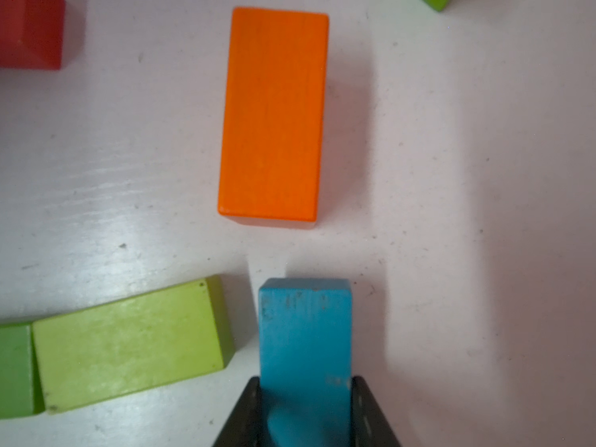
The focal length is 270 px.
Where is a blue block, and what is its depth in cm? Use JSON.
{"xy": [304, 306], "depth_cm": 8.3}
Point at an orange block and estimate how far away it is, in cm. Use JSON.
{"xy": [277, 50], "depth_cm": 8.1}
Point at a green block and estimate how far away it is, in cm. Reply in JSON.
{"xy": [152, 339], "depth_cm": 9.1}
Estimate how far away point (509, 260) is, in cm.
10.9
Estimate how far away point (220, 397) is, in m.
0.104
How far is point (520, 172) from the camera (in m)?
0.111
